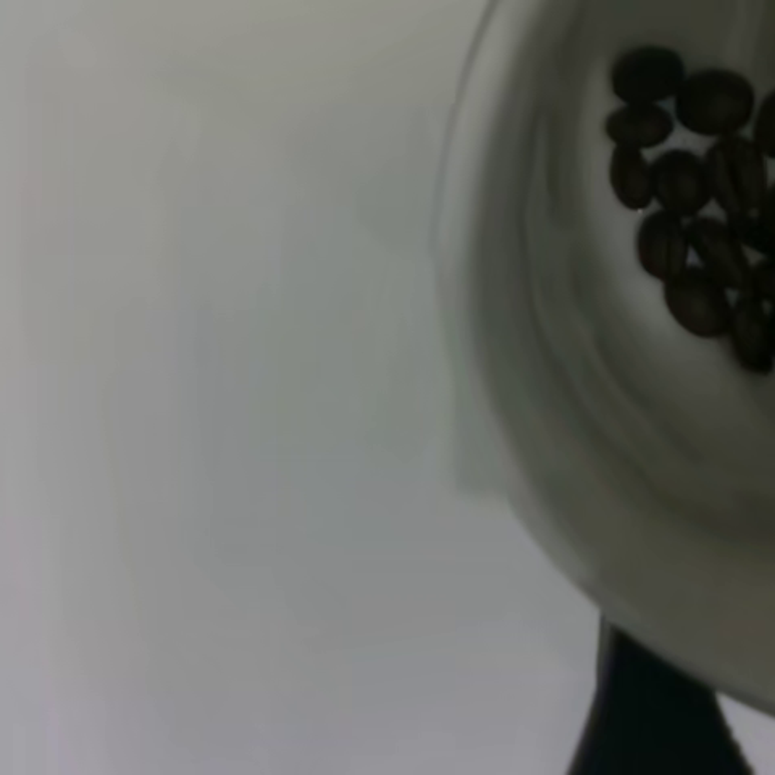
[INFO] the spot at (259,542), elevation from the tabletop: 0.0 inches
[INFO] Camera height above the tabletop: 6.9 inches
